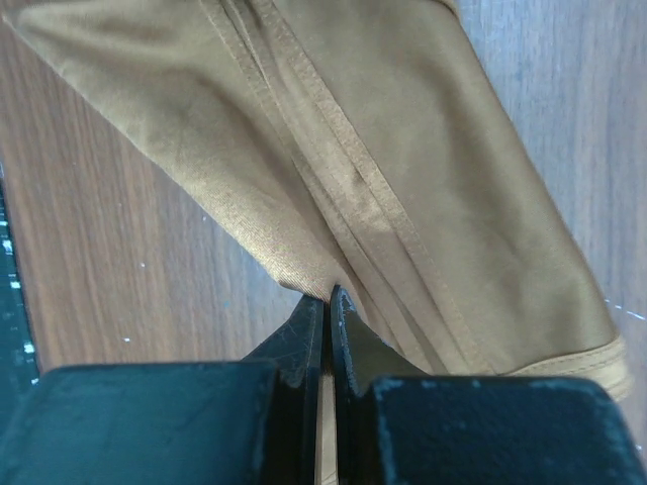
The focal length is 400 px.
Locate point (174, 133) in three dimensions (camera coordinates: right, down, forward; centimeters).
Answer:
(-6.9, -5.0, 17.4)

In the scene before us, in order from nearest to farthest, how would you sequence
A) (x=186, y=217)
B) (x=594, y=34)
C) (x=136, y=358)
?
(x=594, y=34)
(x=186, y=217)
(x=136, y=358)

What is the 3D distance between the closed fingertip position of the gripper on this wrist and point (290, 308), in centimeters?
5.9

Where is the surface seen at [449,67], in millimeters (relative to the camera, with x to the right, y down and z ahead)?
(47, -72, 156)

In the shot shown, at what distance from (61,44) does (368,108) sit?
140 millimetres

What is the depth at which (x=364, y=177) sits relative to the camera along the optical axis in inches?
6.84

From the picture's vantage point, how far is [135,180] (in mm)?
210

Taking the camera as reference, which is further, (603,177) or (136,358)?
(136,358)

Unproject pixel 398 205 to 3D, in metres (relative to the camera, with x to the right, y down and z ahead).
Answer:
(0.029, -0.019, 0.173)

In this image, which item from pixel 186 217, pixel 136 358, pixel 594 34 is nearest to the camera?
pixel 594 34

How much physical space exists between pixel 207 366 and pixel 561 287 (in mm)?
173

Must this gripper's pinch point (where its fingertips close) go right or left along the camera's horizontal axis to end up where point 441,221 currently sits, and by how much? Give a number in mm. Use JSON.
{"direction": "right", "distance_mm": 49}

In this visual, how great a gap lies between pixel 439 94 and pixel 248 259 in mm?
118

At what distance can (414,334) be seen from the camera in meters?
0.180

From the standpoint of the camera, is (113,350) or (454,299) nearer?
(454,299)

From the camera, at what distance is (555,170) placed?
165 mm

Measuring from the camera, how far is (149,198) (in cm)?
21.0

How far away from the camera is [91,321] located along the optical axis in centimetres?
23.6

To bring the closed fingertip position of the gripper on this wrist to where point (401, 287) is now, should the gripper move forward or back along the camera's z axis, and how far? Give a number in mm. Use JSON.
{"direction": "forward", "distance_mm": 28}

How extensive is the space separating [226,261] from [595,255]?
0.172 m

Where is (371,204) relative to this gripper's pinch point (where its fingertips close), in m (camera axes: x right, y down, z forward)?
(0.019, -0.037, 0.026)

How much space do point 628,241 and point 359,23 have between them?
0.144 metres

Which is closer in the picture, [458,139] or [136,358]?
[458,139]

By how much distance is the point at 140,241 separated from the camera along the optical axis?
0.712 feet

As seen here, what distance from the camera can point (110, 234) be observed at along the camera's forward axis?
0.220 metres

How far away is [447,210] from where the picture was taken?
0.170 metres

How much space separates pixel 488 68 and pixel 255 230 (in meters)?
0.118
